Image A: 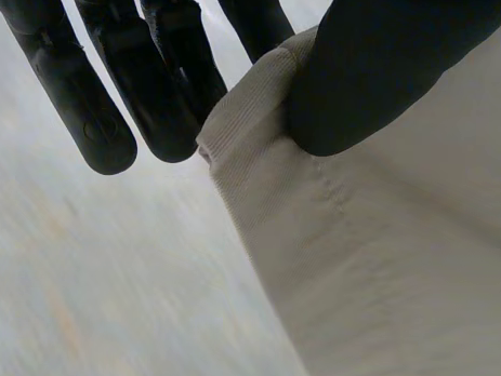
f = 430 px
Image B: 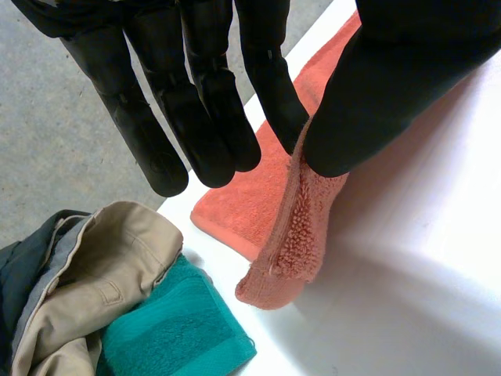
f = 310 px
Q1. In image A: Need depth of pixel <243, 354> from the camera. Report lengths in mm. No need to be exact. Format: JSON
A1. {"answer_mm": 513}

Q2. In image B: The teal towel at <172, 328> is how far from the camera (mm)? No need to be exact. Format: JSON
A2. {"answer_mm": 235}

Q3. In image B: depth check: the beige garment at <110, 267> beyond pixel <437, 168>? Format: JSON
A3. {"answer": true}

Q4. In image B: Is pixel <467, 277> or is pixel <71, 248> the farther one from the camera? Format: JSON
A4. {"answer": "pixel <71, 248>"}

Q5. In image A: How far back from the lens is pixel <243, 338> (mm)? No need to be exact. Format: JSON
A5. {"answer_mm": 520}

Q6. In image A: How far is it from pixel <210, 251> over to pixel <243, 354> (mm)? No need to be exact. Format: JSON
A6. {"answer_mm": 133}

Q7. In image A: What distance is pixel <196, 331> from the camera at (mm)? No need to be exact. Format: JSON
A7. {"answer_mm": 528}

